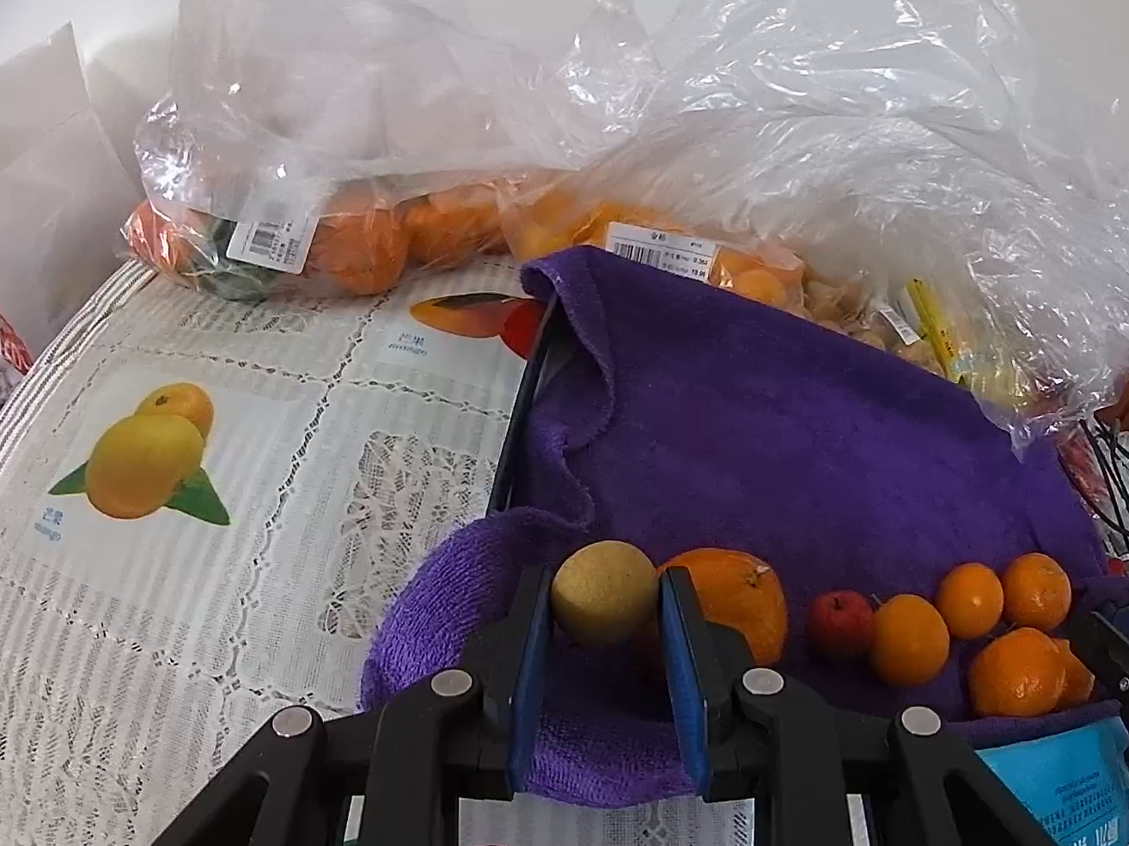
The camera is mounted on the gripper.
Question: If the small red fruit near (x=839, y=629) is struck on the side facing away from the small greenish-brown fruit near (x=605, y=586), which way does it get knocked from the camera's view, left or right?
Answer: Left

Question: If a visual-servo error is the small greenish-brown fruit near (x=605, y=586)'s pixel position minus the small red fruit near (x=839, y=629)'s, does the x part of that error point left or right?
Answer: Left

